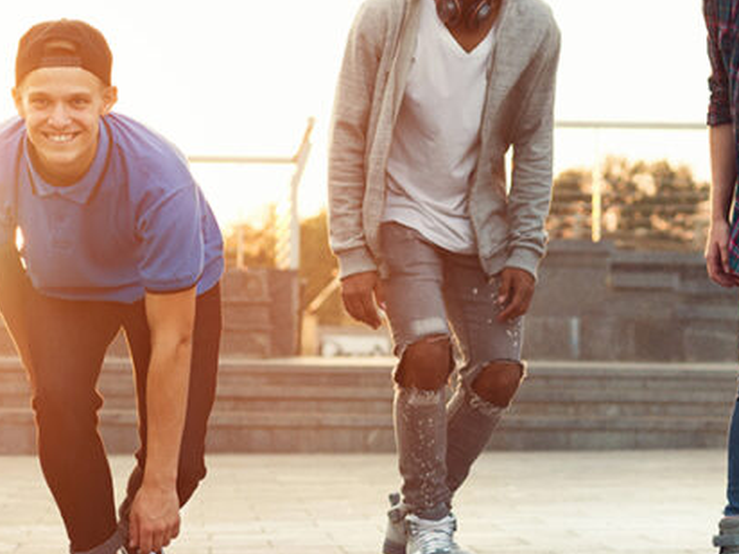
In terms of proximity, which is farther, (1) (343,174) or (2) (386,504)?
(2) (386,504)

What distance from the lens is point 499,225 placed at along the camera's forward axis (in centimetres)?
470

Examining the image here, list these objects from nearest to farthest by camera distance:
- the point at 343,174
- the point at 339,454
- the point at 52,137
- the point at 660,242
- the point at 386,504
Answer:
the point at 52,137, the point at 343,174, the point at 386,504, the point at 339,454, the point at 660,242

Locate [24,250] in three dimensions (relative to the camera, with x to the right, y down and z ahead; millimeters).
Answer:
(-735, -57, 3858)

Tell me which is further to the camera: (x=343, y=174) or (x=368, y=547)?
(x=368, y=547)

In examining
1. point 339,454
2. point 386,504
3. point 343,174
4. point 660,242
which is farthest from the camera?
point 660,242

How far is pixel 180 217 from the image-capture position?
3754 millimetres

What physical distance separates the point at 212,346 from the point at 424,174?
0.86 metres

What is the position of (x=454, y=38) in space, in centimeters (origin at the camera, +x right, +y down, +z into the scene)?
(21, -60, 468)

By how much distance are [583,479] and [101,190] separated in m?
5.74

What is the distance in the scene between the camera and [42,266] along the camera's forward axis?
3829 millimetres

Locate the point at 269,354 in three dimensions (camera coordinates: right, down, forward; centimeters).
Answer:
(-77, 59, 1408)

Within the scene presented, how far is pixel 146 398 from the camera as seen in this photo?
151 inches

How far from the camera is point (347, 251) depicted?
4.65 m

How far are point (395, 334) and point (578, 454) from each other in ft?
21.2

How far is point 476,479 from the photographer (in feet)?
29.8

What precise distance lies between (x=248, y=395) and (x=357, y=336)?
6817mm

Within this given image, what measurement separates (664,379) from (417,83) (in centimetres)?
727

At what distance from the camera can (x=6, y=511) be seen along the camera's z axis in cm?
748

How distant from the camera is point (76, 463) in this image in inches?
150

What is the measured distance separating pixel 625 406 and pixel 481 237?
6.92m

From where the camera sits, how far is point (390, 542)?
471 cm
